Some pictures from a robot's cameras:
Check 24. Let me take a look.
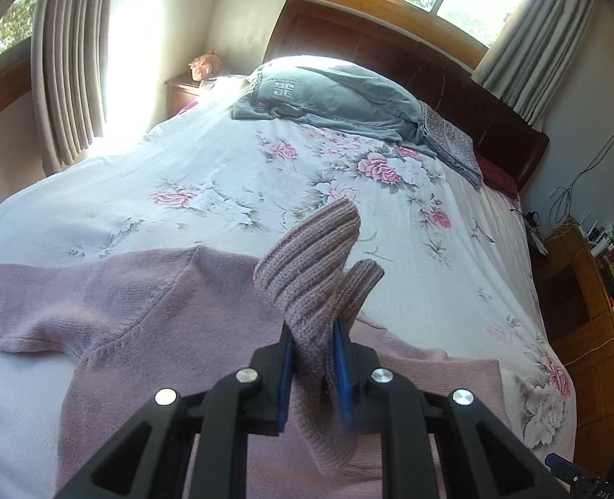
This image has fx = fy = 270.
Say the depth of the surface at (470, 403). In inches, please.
2.2 inches
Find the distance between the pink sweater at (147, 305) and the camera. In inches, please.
8.7 inches
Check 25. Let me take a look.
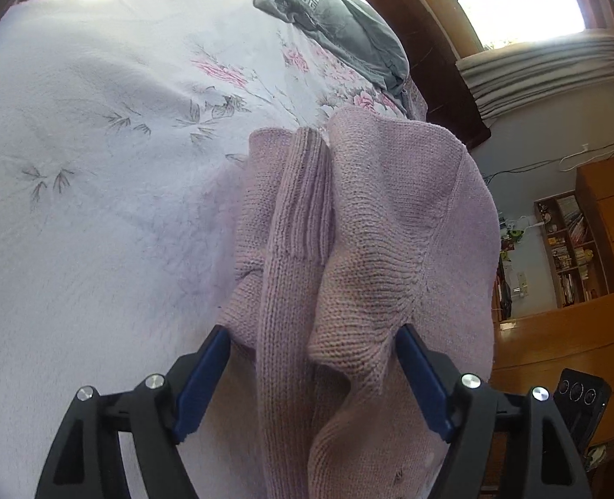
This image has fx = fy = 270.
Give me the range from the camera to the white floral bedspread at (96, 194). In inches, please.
4.3 inches
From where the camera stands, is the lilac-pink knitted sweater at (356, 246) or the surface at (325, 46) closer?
the lilac-pink knitted sweater at (356, 246)
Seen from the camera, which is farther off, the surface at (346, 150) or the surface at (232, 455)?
the surface at (346, 150)
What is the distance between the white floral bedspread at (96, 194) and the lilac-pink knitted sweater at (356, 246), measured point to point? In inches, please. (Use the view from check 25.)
5.5 inches
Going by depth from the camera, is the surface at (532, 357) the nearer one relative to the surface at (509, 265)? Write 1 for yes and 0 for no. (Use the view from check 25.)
1
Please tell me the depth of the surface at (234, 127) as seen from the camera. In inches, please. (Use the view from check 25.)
7.4 inches
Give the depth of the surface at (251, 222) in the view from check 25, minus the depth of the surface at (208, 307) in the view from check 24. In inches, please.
-4.3 inches
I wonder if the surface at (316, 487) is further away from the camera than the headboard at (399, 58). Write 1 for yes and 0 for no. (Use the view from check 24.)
0
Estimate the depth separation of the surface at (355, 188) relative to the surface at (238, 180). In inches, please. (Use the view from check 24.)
5.4 inches
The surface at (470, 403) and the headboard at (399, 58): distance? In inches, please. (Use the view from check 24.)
62.8 inches
